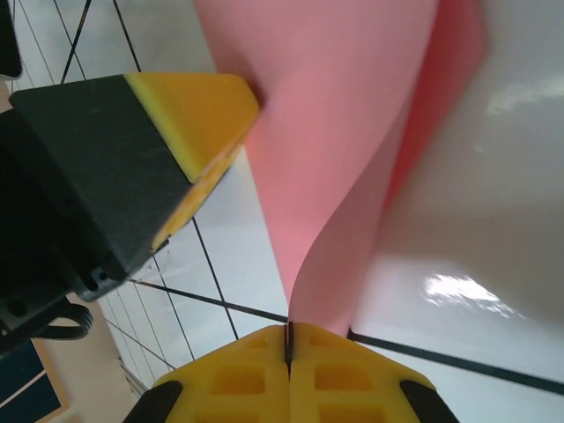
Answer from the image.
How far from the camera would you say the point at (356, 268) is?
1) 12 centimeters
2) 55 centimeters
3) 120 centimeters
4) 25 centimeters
1)
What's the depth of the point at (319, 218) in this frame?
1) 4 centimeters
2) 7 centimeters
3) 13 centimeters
3)
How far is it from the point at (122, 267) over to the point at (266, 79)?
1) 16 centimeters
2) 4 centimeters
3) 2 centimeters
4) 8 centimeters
4)
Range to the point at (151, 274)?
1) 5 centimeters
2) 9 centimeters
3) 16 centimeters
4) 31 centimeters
4)
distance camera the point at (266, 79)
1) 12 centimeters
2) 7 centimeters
1)
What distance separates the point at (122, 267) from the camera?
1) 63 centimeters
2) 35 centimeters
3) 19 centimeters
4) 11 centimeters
4)
